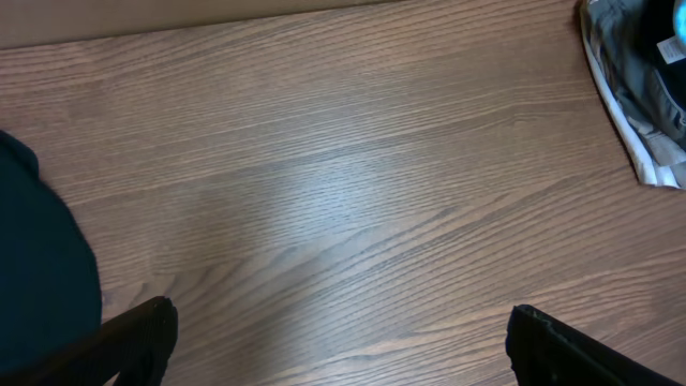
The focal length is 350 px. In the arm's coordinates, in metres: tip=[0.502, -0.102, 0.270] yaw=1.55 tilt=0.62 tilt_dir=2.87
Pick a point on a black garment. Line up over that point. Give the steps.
Black garment: at (50, 303)
Where the gripper would land: (296, 263)
Offset right in the image ≈ -0.221 m
Offset up in the image ≈ -0.037 m
Image right, in the arm's axes = (cos(yaw), sin(yaw)) = (cos(1.55), sin(1.55)) = (0.021, 1.000)
Image up, in the arm's axes = (-sin(yaw), cos(yaw)) = (-1.000, 0.021)
Move = offset right × image right + offset up × image up = -0.221 × (0.021, 1.000) + (-0.037) × (-1.000, 0.021) = (0.032, -0.222) m
New position = tip + move = (0.502, -0.102) + (0.032, -0.222) = (0.534, -0.324) m
Distance to move = √(0.032² + (-0.222)²) = 0.224 m
Lined up before the move (within 0.02 m)? 0.224 ≥ 0.02, so no
